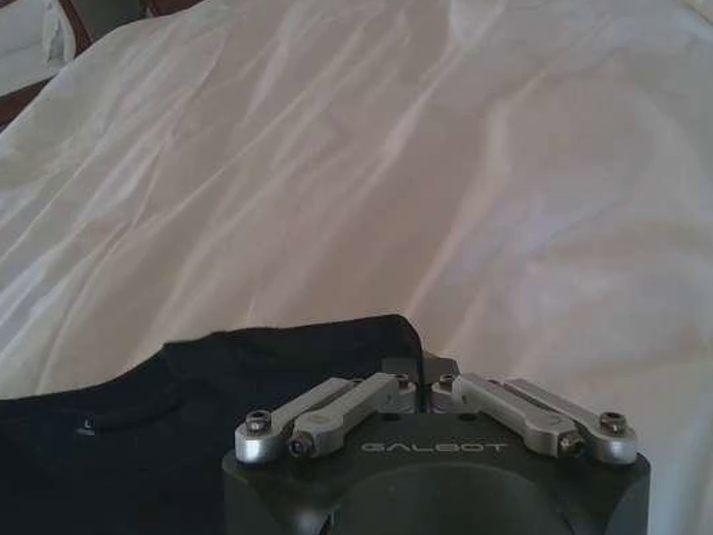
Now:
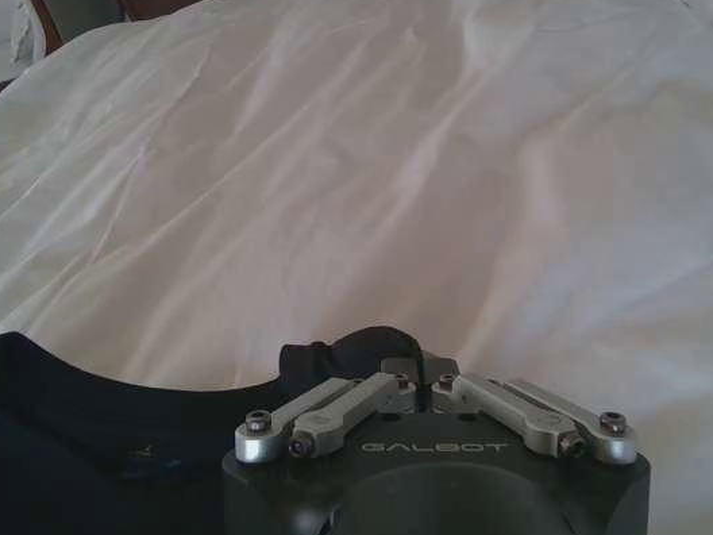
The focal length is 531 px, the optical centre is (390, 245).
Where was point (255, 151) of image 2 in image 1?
[266, 129]
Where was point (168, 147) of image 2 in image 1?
[191, 130]
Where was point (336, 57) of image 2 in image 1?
[337, 41]
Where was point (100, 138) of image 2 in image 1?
[133, 125]
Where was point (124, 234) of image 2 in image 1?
[158, 204]
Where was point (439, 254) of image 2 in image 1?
[413, 204]
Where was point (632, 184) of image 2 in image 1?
[573, 138]
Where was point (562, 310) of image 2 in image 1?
[505, 240]
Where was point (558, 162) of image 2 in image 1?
[515, 123]
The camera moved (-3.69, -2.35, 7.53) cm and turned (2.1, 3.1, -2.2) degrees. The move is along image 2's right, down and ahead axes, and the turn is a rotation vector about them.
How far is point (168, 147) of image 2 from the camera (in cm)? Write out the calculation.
In image 1: (191, 130)
Lens distortion: small
Corrected for the turn = (191, 130) rotated by (-2.1, -3.1, 2.2) degrees = (163, 140)
Shift in y = 140 - 147 = -7 px, too small to triangulate
Depth ≈ 58.7 cm
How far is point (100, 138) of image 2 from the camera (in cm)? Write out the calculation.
In image 1: (133, 125)
Lens distortion: small
Corrected for the turn = (133, 125) rotated by (-2.1, -3.1, 2.2) degrees = (103, 132)
Shift in y = 132 - 138 = -6 px, too small to triangulate
Depth ≈ 66.6 cm
